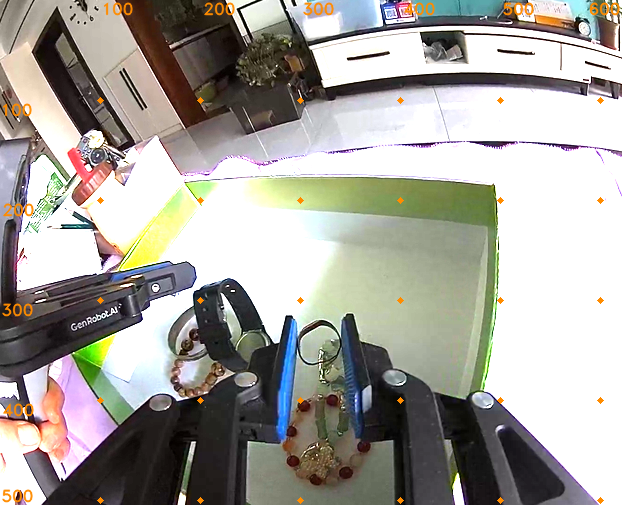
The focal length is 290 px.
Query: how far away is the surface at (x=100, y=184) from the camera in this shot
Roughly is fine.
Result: 10in.
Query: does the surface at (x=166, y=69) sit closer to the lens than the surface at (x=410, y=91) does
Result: Nope.
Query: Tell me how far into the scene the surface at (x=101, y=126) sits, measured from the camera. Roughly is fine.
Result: 105in.
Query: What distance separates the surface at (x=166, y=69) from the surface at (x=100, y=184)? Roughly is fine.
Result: 99in.
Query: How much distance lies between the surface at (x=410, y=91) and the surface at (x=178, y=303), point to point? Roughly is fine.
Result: 63in.
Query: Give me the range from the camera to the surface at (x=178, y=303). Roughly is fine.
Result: 11in.
